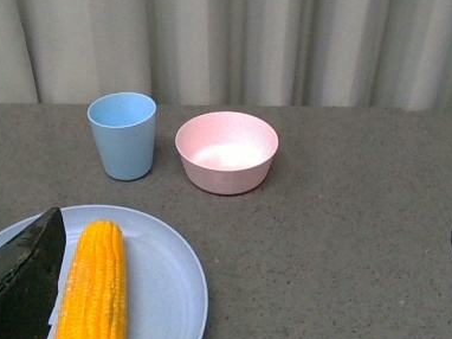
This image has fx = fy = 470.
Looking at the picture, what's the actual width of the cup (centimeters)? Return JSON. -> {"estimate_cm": 6.7}
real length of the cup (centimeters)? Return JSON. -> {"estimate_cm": 10.5}
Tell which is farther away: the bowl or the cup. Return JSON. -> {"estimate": "bowl"}
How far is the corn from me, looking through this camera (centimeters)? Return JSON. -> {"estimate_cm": 35.2}
